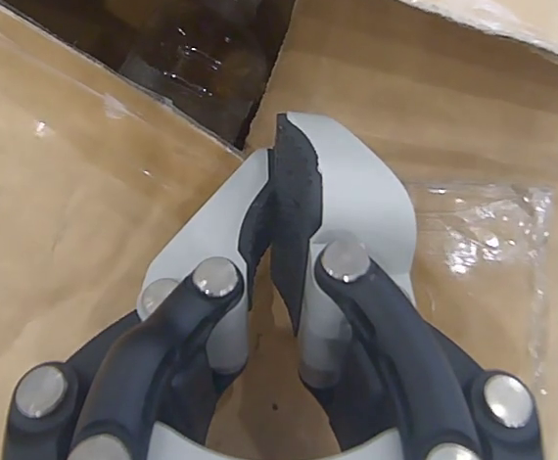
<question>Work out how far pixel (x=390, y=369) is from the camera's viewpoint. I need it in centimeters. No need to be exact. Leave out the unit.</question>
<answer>7</answer>
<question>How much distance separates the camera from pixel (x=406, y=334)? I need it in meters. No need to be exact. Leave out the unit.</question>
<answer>0.08</answer>
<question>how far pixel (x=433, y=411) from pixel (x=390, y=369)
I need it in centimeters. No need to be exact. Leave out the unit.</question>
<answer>1</answer>
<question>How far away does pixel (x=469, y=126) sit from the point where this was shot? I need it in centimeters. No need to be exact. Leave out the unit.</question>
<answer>13</answer>
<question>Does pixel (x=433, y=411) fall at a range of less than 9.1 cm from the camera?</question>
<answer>Yes</answer>
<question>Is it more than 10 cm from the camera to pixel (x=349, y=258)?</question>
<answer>No</answer>
